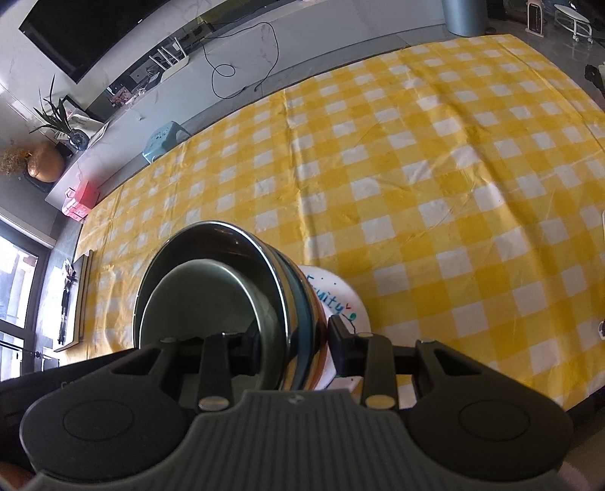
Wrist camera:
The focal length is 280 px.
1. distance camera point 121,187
~0.587 meters
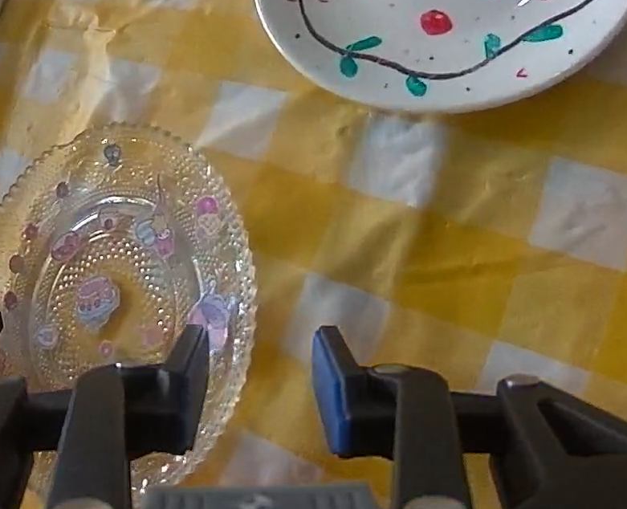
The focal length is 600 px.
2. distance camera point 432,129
~0.185 meters
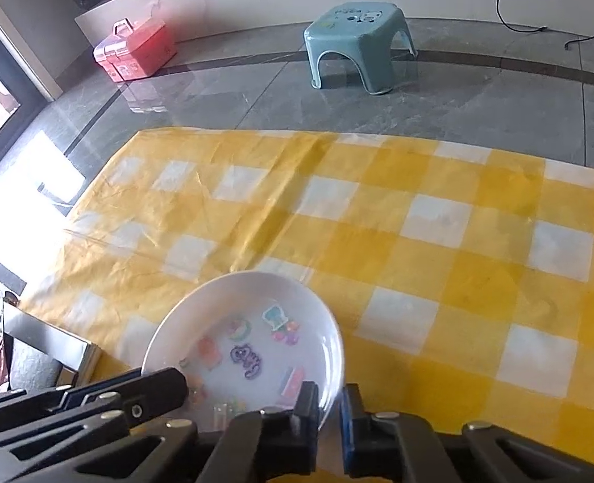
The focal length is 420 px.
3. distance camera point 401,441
~0.077 meters
